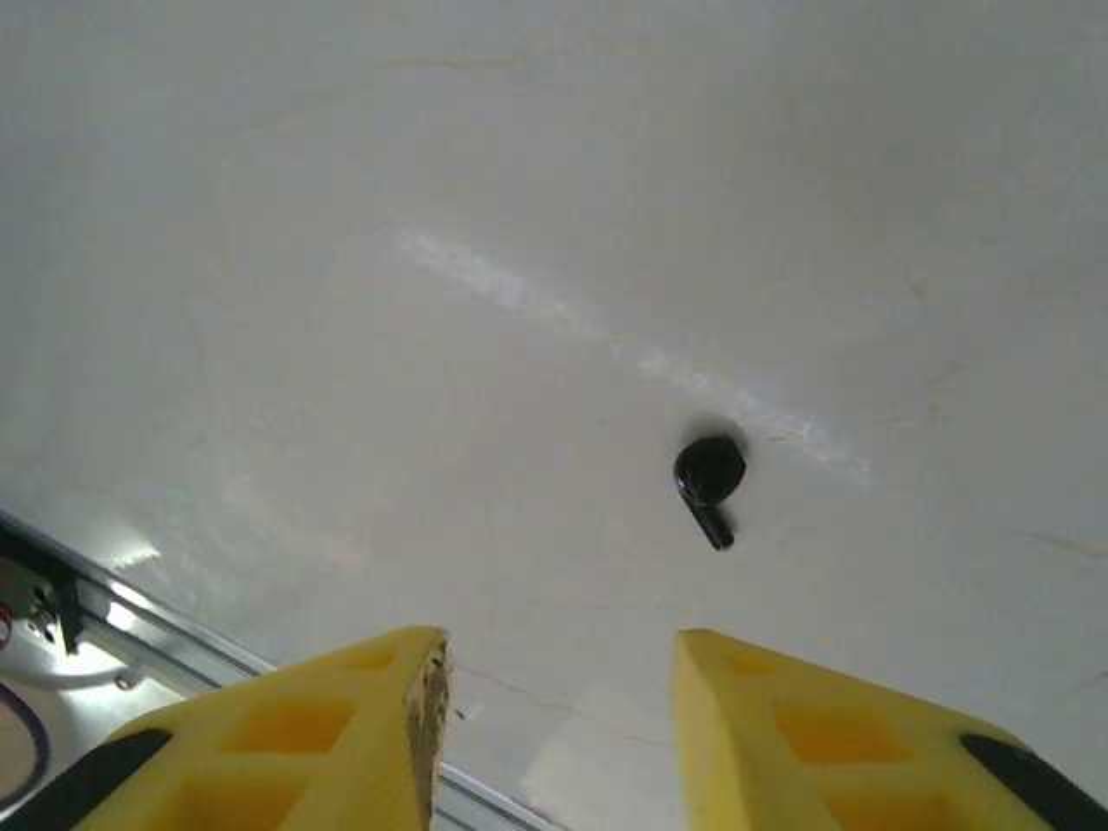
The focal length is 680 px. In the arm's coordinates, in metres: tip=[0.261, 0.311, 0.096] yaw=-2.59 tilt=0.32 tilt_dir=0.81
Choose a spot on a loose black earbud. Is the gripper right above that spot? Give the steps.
Loose black earbud: pixel (710, 476)
Spot straight below the gripper: (663, 393)
Offset right in the picture ≈ 0.014 m
Offset up in the picture ≈ -0.015 m
Picture right, in the arm's axes = (cos(yaw), sin(yaw)) = (cos(-2.59), sin(-2.59)) = (-0.852, -0.524)
Picture up, in the arm's axes = (-sin(yaw), cos(yaw)) = (0.524, -0.852)
Move = offset right × picture right + offset up × picture up = 0.014 × (-0.852, -0.524) + (-0.015) × (0.524, -0.852) = (-0.020, 0.005) m
New position = tip + move = (0.261, 0.311) + (-0.020, 0.005) = (0.241, 0.316) m
Distance to move = √((-0.020)² + 0.005²) = 0.021 m
Lined up (within 0.02 m)? 0.021 ≥ 0.02, so no
